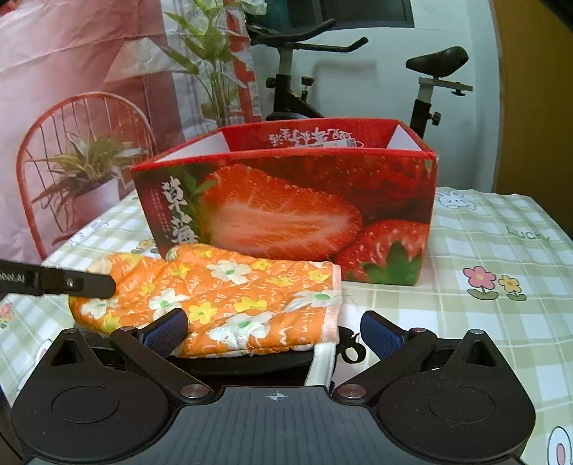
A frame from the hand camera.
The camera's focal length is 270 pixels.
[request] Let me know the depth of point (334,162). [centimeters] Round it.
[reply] around 19 cm
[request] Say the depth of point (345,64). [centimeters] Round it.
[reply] around 102 cm
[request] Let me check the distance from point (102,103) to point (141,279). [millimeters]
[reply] around 604 mm
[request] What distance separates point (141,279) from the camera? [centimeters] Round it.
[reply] around 19 cm
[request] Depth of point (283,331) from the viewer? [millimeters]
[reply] around 122 mm
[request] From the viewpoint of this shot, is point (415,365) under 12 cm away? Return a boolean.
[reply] true
